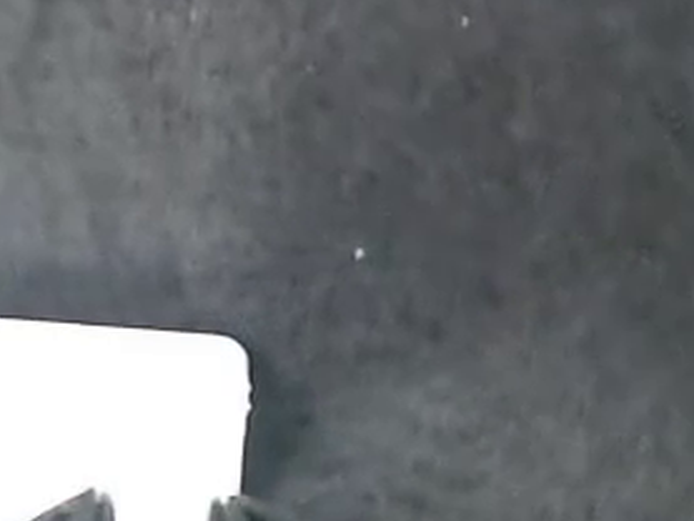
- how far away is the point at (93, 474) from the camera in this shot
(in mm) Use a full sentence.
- Along the camera's viewing axis, the point at (93, 474) is 134 mm out.
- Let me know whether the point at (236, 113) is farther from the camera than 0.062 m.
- yes
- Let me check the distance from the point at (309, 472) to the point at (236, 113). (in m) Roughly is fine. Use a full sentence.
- A string stretched from the point at (309, 472) to the point at (236, 113) would measure 0.05 m.
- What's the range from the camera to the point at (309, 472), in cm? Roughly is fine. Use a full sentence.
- In this image, the depth of the point at (309, 472) is roughly 15 cm.
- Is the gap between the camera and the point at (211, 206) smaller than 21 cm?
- yes
